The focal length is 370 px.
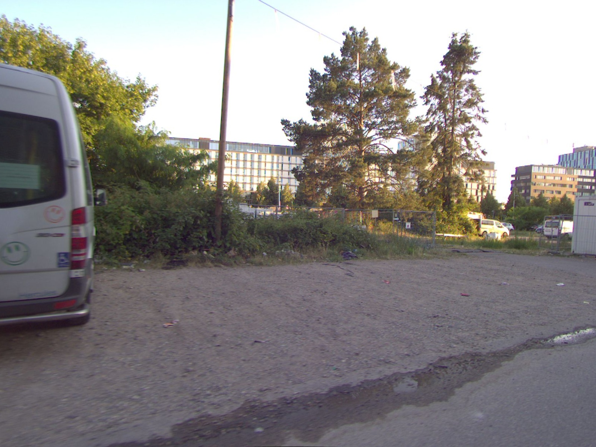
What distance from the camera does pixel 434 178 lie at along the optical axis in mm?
38162

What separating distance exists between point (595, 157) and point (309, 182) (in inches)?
784

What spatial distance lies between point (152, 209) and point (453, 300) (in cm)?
759

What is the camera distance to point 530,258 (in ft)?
47.3

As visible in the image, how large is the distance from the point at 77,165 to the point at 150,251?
612cm

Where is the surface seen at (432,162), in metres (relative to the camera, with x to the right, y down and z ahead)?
(13.82, -6.06, 37.87)

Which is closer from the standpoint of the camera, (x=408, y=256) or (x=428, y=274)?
(x=428, y=274)

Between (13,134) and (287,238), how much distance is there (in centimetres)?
916

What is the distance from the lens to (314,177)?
31.0m

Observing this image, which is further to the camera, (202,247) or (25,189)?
(202,247)

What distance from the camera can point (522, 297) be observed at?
7.30 metres

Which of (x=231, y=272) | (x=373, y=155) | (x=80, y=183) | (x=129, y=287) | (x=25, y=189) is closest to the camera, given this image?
(x=25, y=189)

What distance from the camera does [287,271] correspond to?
8.73 meters

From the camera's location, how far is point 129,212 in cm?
904

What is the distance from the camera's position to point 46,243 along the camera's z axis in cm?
332

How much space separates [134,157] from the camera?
53.3 feet

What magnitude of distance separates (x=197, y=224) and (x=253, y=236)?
5.69 feet

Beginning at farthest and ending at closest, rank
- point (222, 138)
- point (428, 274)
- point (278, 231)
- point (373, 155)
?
point (373, 155) > point (278, 231) > point (222, 138) > point (428, 274)

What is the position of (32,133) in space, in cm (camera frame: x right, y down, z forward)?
(-241, -78, 332)

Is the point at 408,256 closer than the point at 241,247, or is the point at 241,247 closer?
the point at 241,247

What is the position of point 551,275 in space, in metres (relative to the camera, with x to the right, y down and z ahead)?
(7.16, 1.41, 10.44)

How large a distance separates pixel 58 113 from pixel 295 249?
27.9 feet

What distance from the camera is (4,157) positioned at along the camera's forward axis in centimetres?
319
